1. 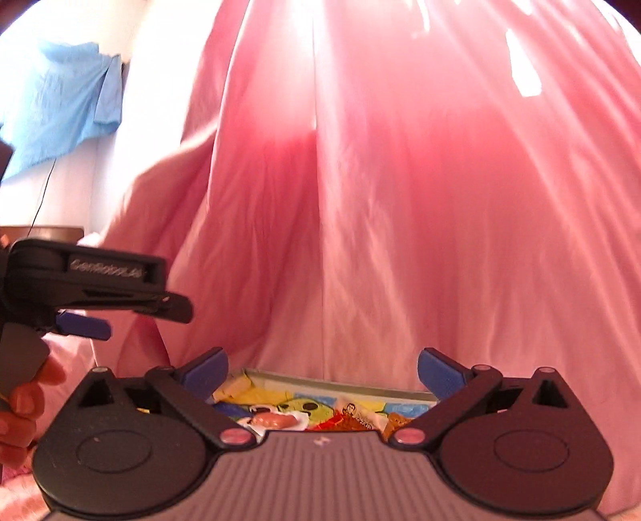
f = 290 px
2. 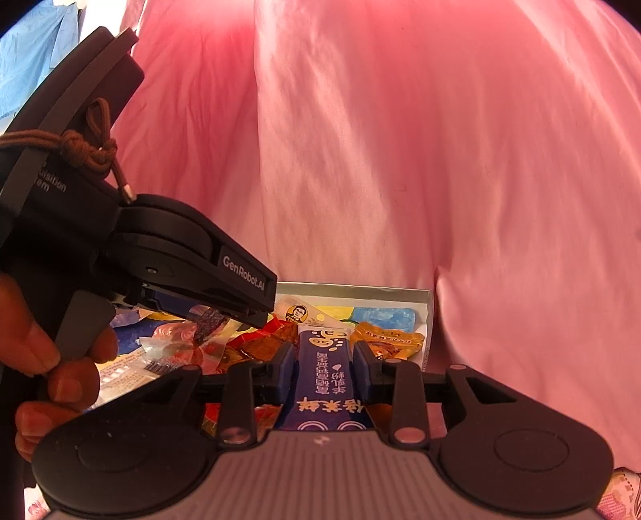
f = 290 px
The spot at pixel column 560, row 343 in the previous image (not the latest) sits 12.3 inches from the camera.
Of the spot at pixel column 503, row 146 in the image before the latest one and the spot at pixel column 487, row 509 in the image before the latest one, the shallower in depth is the spot at pixel column 487, row 509 in the image before the latest one.
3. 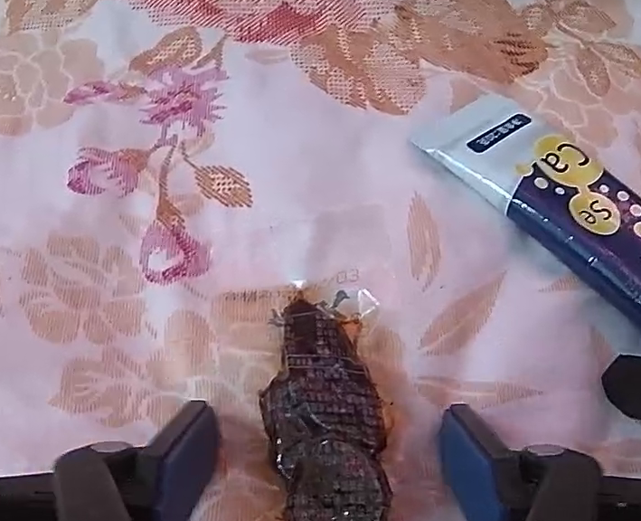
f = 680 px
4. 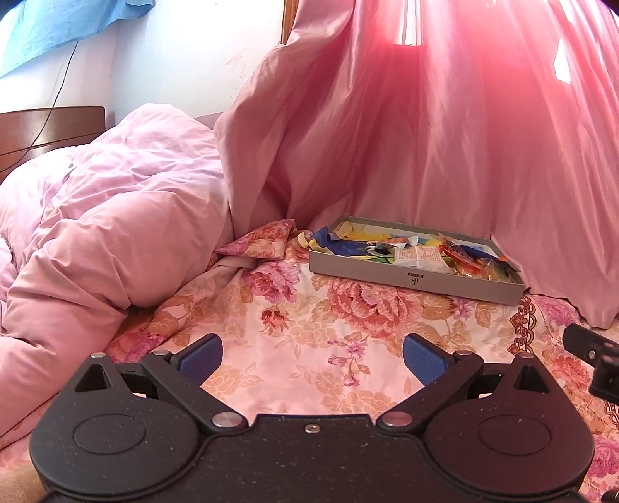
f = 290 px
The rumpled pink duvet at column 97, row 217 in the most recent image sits 12.1 inches from the camera.
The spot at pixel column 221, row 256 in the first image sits 18.7 inches from the camera.
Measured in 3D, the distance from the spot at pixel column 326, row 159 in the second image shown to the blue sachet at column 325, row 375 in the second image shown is 8.5 inches.
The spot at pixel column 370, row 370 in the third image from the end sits 3.8 inches from the camera.
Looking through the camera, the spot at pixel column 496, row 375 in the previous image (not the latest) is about 6.6 inches away.
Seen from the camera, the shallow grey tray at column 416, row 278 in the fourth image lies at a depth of 15.7 inches.
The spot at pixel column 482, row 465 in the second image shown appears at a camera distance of 1.7 inches.
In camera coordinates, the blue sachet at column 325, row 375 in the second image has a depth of 4.6 inches.
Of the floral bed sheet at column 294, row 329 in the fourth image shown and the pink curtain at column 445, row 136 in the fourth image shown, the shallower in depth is the floral bed sheet.
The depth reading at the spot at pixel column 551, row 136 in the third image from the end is 8.7 inches.
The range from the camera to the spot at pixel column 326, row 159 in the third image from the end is 10.6 inches.
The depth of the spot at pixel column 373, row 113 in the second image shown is 9.5 inches.
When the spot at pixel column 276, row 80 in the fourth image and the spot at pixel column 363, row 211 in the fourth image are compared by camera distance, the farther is the spot at pixel column 363, row 211 in the fourth image.
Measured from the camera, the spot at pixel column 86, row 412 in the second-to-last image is 6.1 inches away.
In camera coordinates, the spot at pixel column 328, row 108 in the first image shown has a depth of 16.1 inches.
